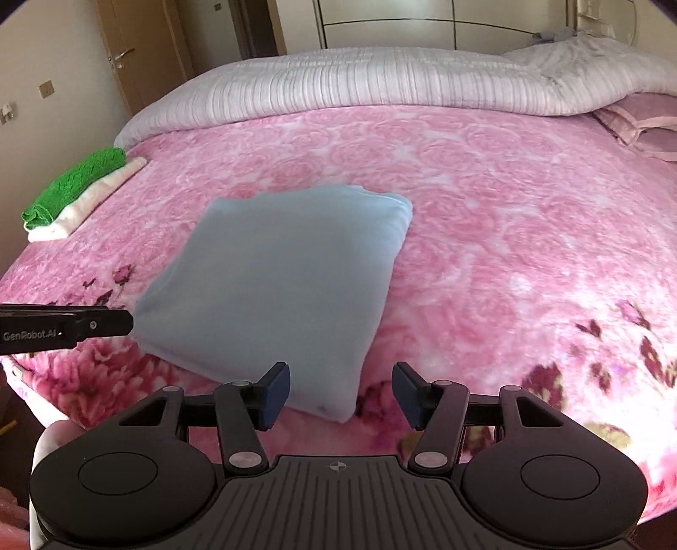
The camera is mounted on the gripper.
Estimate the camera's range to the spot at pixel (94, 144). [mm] 1358
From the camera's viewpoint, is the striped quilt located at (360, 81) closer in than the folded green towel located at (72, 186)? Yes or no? No
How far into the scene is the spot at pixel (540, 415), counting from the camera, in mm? 64
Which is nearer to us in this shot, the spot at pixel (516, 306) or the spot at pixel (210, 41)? spot at pixel (516, 306)
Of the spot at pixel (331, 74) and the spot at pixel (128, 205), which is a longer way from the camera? spot at pixel (331, 74)
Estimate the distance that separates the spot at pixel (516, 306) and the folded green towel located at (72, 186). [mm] 810
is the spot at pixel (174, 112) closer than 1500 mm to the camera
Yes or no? Yes
